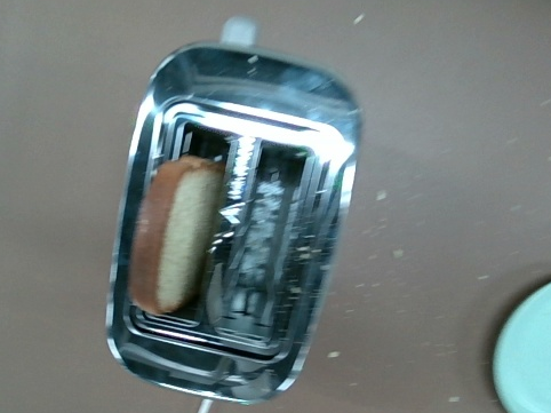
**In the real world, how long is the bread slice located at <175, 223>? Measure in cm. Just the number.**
10.4

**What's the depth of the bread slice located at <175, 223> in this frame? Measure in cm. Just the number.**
27.3

